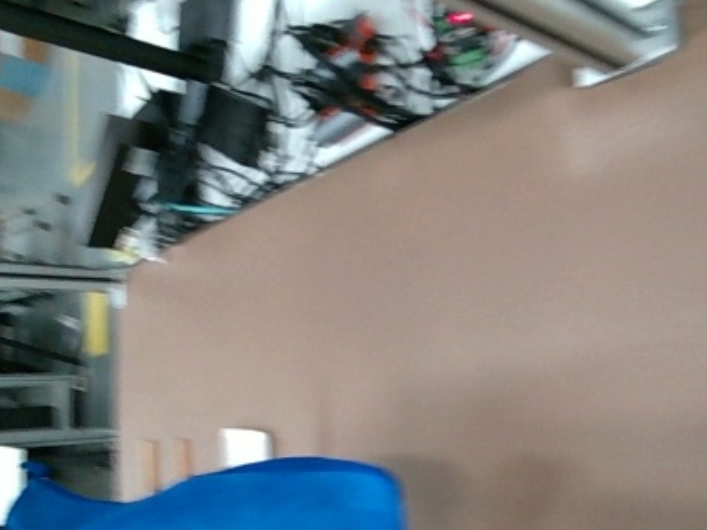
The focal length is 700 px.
1. Give the 3D distance separating pixel (546, 77) and pixel (657, 135).
5.1 in
2. Estimate the distance from the camera to pixel (657, 135).
20.1 in
3. Does the camera see pixel (546, 77) from a shorter distance than pixel (435, 95)? Return a boolean.
True
4. Between pixel (439, 31) and pixel (352, 445), how far is it?
17.8 in
5. Is pixel (352, 371) less than 20 in out from the lens? Return a boolean.
False
6. Compare pixel (474, 274) with pixel (352, 445): which one is closer to the camera?
Pixel (474, 274)
7. I'd like to know the distance between pixel (352, 371) and pixel (435, 95).
12.4 in
8. what depth is pixel (439, 31) at
28.3 in
